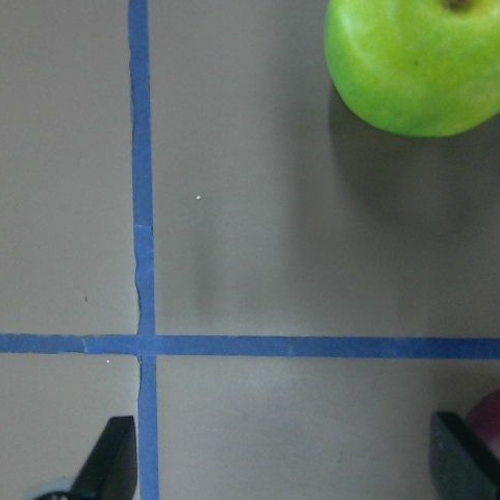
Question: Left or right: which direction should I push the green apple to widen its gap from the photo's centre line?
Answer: right

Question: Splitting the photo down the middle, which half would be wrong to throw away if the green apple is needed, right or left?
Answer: right

